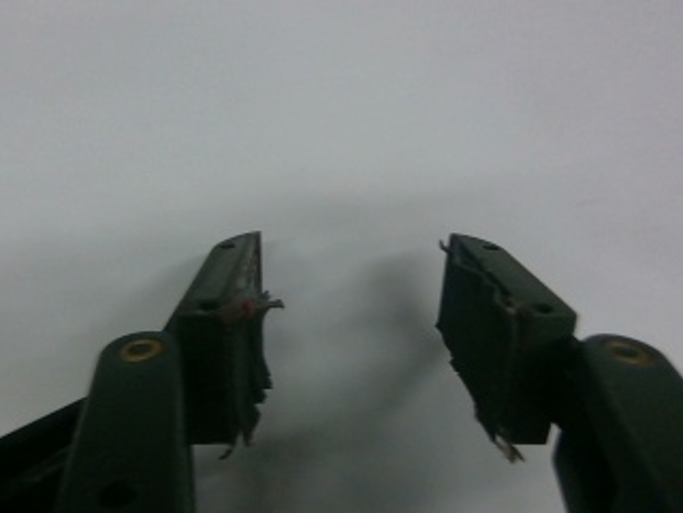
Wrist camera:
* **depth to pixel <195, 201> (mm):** 118
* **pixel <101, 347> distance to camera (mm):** 97
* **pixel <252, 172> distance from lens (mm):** 126
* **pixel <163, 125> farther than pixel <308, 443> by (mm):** 30
